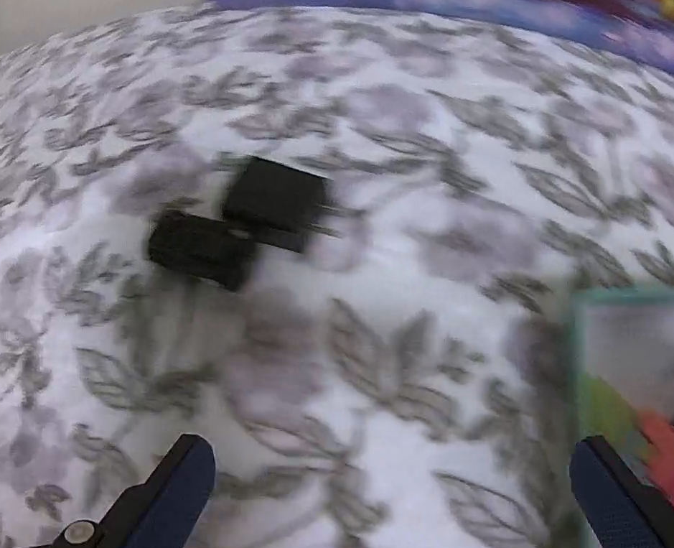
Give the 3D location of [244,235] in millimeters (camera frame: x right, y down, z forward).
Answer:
(-49, -20, 227)

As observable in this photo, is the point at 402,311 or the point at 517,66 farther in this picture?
the point at 517,66

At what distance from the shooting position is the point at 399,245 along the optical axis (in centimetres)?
23.8

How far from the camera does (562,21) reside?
0.319m

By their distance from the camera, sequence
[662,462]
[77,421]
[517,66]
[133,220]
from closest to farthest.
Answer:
[662,462]
[77,421]
[133,220]
[517,66]

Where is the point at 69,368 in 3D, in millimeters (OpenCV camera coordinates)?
(-164, 52, 227)

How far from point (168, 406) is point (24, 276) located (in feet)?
0.559

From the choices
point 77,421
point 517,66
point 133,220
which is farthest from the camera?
point 517,66

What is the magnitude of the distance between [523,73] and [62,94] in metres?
0.457

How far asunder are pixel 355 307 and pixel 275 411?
0.066 m

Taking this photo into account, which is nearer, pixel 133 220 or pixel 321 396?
pixel 321 396

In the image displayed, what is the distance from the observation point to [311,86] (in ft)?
1.035

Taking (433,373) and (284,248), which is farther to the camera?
(284,248)

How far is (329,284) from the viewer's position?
23.3 centimetres

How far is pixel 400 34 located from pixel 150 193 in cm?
24.5

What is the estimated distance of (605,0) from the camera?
0.285 meters

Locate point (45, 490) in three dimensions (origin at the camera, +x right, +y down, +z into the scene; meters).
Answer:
(-0.175, 0.118, 0.192)

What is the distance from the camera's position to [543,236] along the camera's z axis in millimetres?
230

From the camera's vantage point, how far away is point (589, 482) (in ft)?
0.283

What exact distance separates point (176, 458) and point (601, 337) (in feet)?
0.668

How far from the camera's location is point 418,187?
253 mm

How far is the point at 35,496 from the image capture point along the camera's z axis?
0.624 ft

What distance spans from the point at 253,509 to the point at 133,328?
0.122m
